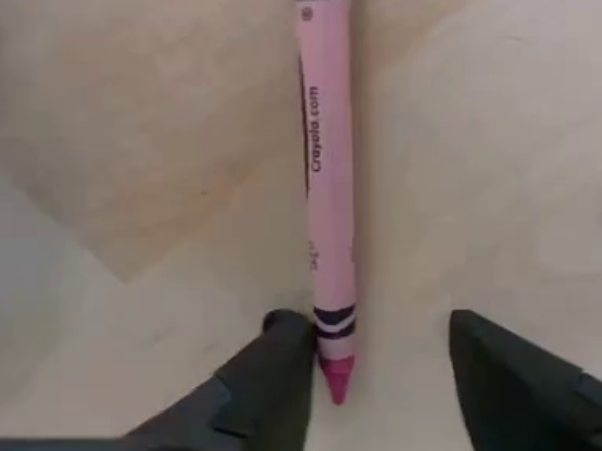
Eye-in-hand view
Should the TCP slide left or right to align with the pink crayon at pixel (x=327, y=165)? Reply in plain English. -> Pretty sure it's left.
